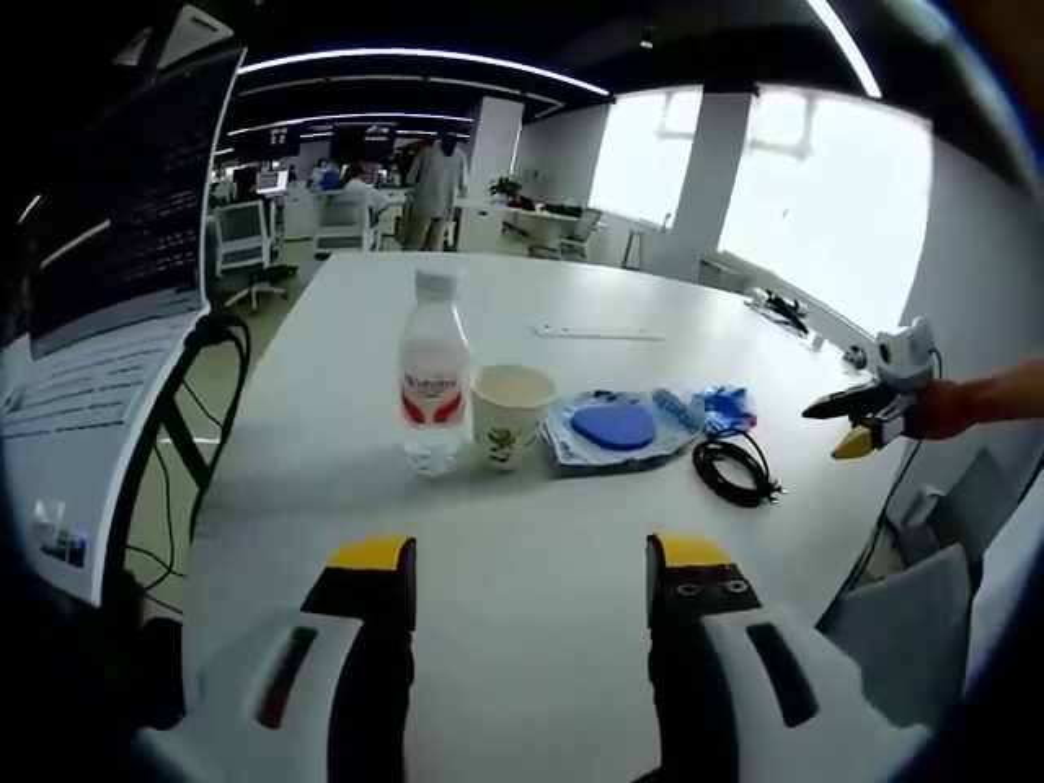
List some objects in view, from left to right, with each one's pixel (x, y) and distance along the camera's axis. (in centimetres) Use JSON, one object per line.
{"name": "gray office chair", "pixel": [343, 216], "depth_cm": 210.0}
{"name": "clear plastic water bottle", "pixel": [434, 349], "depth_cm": 22.8}
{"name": "green potted plant", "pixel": [506, 188], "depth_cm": 338.0}
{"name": "paper cup", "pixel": [511, 403], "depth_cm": 31.8}
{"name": "wet wipes package", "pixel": [596, 431], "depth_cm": 37.0}
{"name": "blue oval object", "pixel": [619, 428], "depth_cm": 38.3}
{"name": "coiled black cable", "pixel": [705, 457], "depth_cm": 36.3}
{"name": "gray office chair", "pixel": [713, 271], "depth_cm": 226.5}
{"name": "blue plastic wrapper", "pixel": [726, 408], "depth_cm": 47.0}

